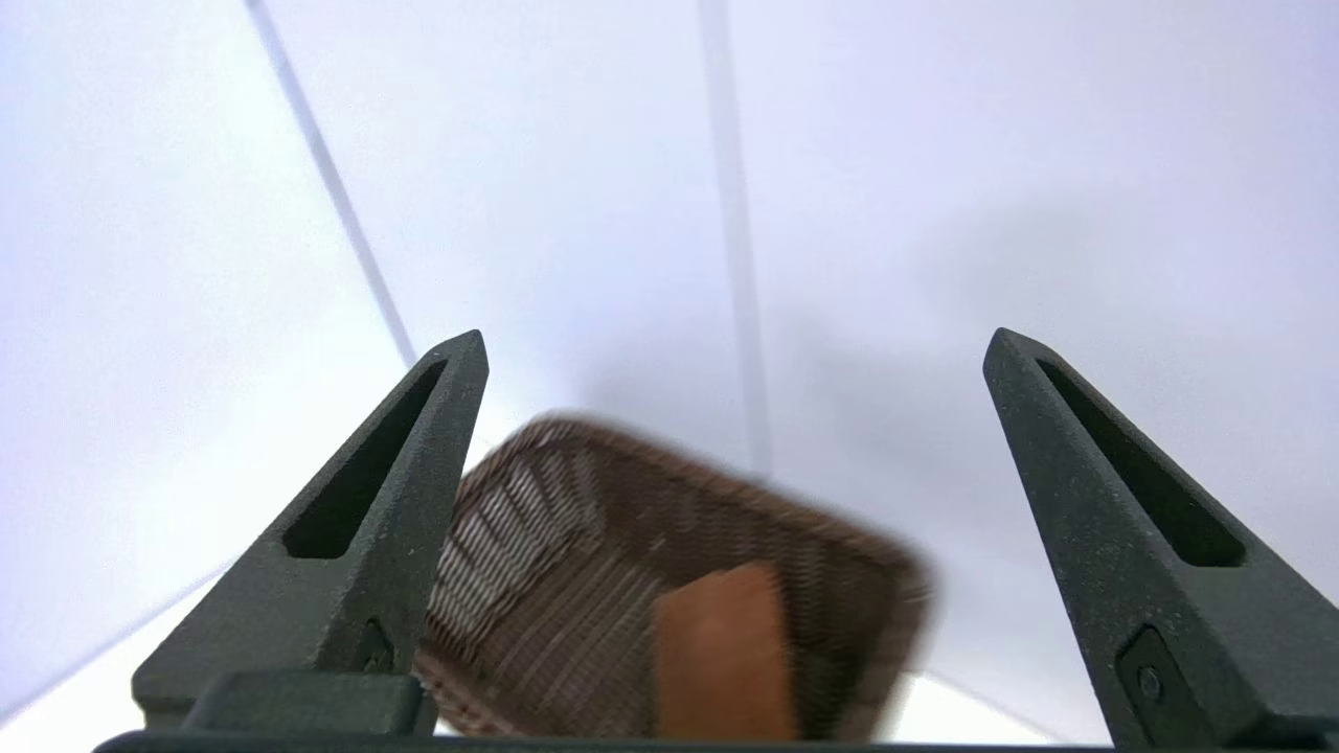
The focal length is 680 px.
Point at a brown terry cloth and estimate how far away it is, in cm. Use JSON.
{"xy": [723, 657], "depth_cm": 35.9}
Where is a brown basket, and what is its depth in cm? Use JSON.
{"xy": [602, 521], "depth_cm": 51.8}
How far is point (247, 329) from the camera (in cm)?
53.8
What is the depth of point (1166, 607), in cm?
7.0
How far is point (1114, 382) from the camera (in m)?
0.25
